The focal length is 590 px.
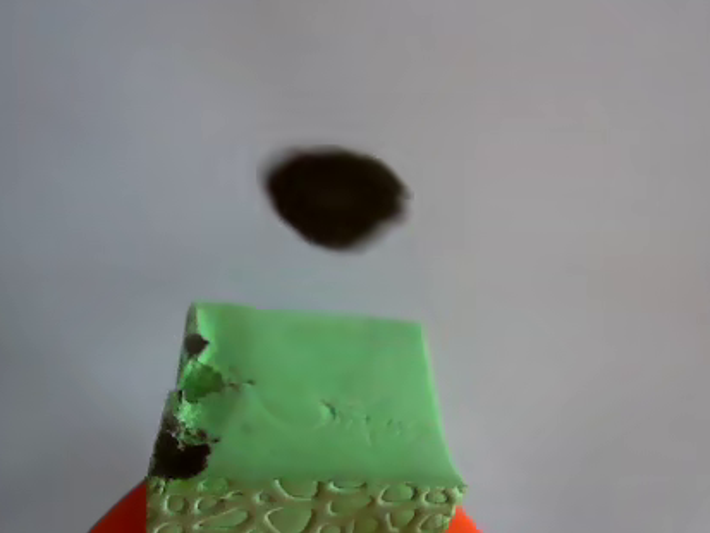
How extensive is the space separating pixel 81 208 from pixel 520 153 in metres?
0.08

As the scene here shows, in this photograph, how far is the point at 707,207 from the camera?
93 mm

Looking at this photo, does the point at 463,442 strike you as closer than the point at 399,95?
No

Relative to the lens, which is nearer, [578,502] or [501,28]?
[501,28]

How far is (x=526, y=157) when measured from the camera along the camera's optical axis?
3.70 inches

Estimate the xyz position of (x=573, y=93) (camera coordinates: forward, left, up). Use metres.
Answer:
(0.088, -0.033, 0.026)

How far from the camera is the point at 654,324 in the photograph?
0.346 ft

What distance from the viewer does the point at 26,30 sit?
9.9 cm

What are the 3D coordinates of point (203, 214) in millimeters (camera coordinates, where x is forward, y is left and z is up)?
(110, 28, 10)

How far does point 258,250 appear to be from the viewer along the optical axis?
112mm

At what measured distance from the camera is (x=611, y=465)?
124 mm

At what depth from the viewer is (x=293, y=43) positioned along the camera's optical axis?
0.300ft

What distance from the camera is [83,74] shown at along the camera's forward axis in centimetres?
10.1

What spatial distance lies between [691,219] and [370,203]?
0.170ft

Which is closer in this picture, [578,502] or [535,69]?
[535,69]

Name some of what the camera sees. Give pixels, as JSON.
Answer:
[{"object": "block", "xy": [306, 468]}]

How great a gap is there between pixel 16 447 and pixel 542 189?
144mm

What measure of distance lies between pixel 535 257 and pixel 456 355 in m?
0.03
